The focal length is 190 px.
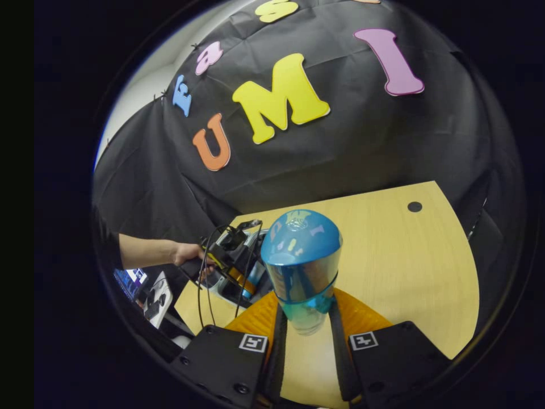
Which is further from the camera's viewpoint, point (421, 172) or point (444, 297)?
point (421, 172)

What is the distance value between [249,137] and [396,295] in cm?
77.7

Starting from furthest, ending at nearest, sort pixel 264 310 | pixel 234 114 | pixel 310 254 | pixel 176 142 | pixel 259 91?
pixel 176 142
pixel 234 114
pixel 259 91
pixel 264 310
pixel 310 254

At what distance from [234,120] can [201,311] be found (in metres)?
0.851

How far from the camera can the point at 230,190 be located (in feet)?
2.922

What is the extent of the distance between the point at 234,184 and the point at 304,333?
0.804 metres

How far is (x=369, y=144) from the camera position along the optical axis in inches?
19.03

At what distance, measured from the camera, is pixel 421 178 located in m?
0.450

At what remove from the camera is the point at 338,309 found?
0.316 feet

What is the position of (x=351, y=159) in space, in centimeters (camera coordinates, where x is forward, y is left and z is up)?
(55.1, -26.3, 17.7)

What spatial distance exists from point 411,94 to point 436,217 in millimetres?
419

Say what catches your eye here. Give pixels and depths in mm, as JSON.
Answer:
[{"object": "bottle", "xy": [301, 267], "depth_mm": 69}, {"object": "tabletop", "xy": [409, 267], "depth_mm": 283}]

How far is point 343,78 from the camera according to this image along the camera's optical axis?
1.265ft

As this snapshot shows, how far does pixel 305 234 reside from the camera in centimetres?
7.5

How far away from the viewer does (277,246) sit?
0.076 m

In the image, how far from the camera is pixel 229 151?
79.6 centimetres

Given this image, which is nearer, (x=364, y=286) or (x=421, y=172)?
(x=364, y=286)

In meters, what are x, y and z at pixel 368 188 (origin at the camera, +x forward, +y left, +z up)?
(0.587, -0.345, 0.070)
